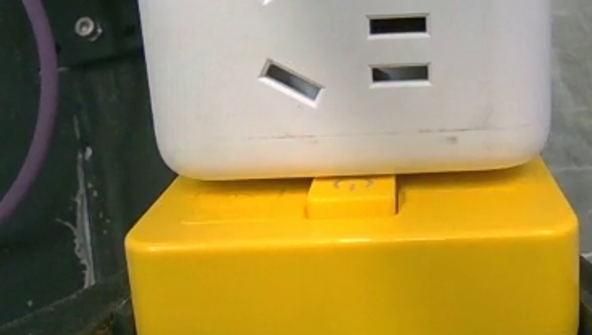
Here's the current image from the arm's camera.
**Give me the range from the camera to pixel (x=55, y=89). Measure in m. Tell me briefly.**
Pixel (x=55, y=89) has a depth from the camera of 0.313 metres.

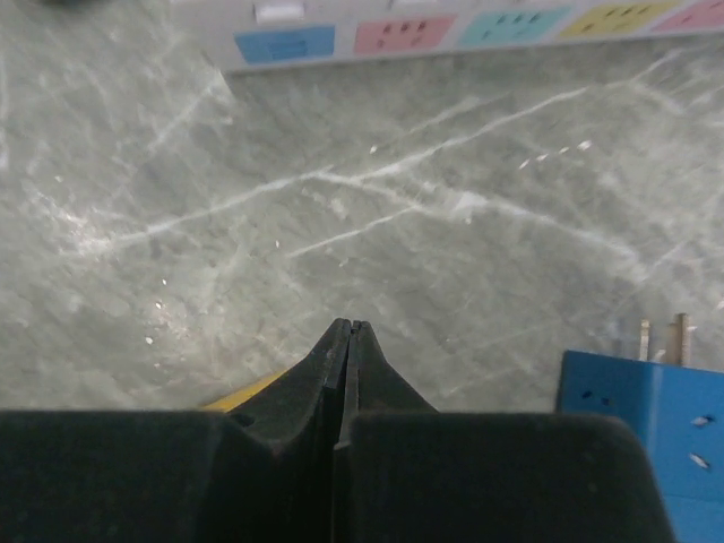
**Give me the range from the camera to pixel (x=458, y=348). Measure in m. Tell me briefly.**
Pixel (x=458, y=348) has a depth from the camera of 0.221 metres.

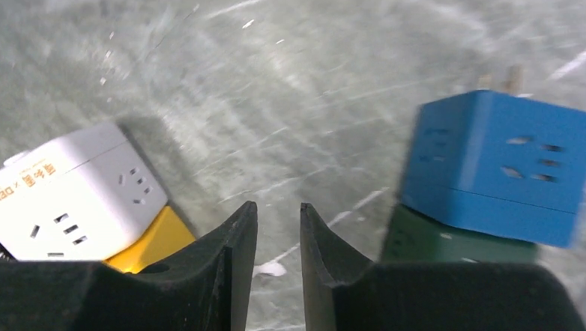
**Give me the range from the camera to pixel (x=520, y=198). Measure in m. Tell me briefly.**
Pixel (x=520, y=198) has a depth from the camera of 0.137 metres.

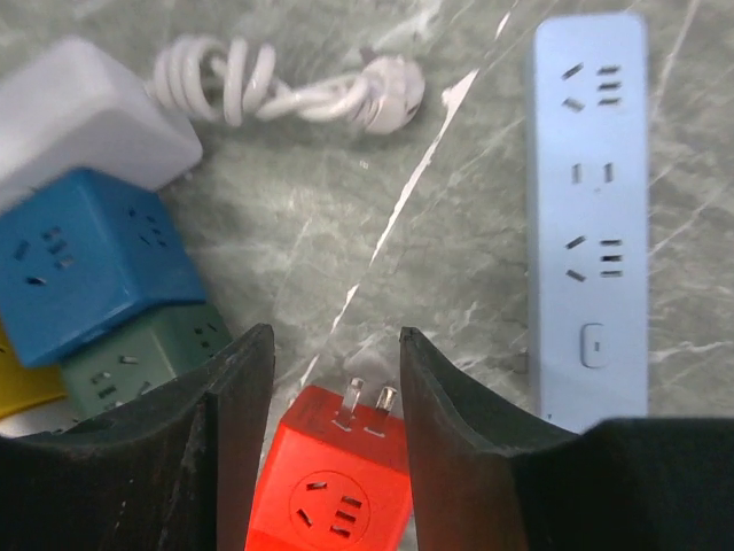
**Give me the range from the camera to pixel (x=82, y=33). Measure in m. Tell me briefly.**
Pixel (x=82, y=33) has a depth from the camera of 0.247 metres.

